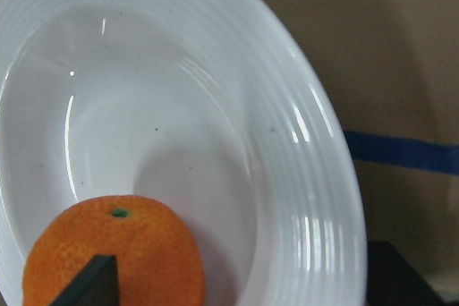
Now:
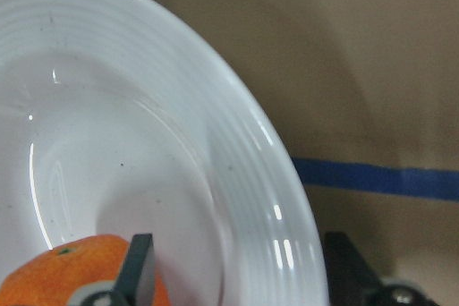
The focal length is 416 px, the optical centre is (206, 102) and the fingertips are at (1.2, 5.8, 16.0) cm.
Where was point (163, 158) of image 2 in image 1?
[199, 124]
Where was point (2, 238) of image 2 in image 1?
[33, 196]
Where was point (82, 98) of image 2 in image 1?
[123, 59]
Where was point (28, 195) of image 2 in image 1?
[61, 155]
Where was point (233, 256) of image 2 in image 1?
[266, 222]
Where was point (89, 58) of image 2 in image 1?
[134, 14]
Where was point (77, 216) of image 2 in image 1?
[108, 179]
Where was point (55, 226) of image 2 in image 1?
[85, 189]
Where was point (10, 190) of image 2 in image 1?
[44, 148]
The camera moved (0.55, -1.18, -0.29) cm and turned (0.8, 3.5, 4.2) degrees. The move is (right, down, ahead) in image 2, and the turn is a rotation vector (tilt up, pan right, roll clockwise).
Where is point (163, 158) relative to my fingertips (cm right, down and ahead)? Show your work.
Match in image 1: (199, 124)
Lens distortion: small
Corrected for the turn = (199, 124) rotated by (-0.8, -3.5, -4.2) degrees = (175, 131)
Disparity in y = 131 − 158 = -27 px
Pixels from centre = 131 − 102 = 29 px
Depth = (focal length × move down − pixels from centre × move ahead) / disparity = (416 × (-1.18) − 29 × (-0.29)) / (-27) = (-490.88 − (-8.41)) / (-27) = -482.47 / (-27) = 17.9 cm
Right of the camera = (x − centre x) × depth / focal length = (163 − 206) × 17.9 / 416 = -1.9 cm
Down from the camera = (y − centre y) × depth / focal length = (158 − 102) × 17.9 / 416 = 2.4 cm
From the fingertips = (right, down, depth) − fingertips = (-1.9, 2.4, 17.9) − (1.2, 5.8, 16.0) = (-3.1, -3.4, 1.9) cm
Would closing now pinch that exact spot? no
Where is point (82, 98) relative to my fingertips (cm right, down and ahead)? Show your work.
Match in image 1: (123, 59)
Lens distortion: small
Corrected for the turn = (123, 59) rotated by (-0.8, -3.5, -4.2) degrees = (94, 71)
Disparity in y = 71 − 98 = -27 px
Pixels from centre = 71 − 102 = -31 px
Depth = (focal length × move down − pixels from centre × move ahead) / disparity = (416 × (-1.18) − (-31) × (-0.29)) / (-27) = (-490.88 − 8.99) / (-27) = -499.87 / (-27) = 18.5 cm
Right of the camera = (x − centre x) × depth / focal length = (82 − 206) × 18.5 / 416 = -5.5 cm
Down from the camera = (y − centre y) × depth / focal length = (98 − 102) × 18.5 / 416 = -0.2 cm
From the fingertips = (right, down, depth) − fingertips = (-5.5, -0.2, 18.5) − (1.2, 5.8, 16.0) = (-6.7, -6.0, 2.5) cm
Would closing now pinch that exact spot? no
